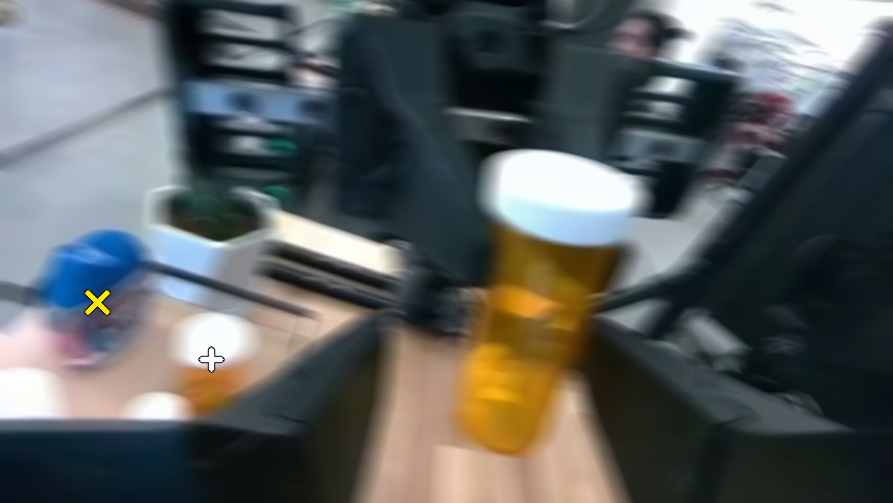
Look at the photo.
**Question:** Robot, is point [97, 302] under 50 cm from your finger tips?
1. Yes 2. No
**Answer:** 1

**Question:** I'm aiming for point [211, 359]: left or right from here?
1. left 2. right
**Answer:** 1

